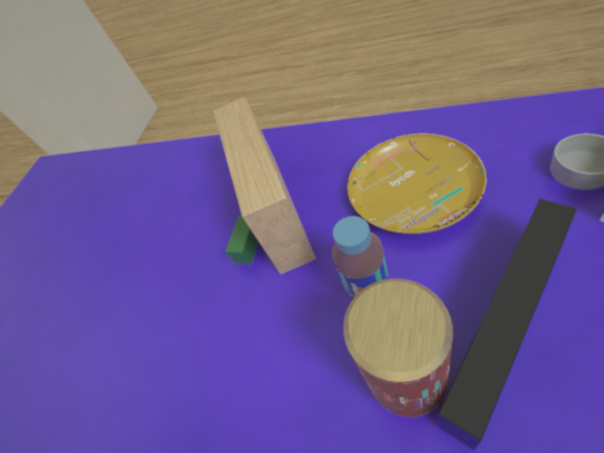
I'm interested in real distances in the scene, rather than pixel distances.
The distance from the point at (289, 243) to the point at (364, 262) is 9.9 cm.
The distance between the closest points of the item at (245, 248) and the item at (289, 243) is 0.4 cm.
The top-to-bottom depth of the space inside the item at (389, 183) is 1.4 cm.
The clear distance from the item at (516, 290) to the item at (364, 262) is 8.8 cm.
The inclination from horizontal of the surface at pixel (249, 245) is 88°.
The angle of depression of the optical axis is 50°.
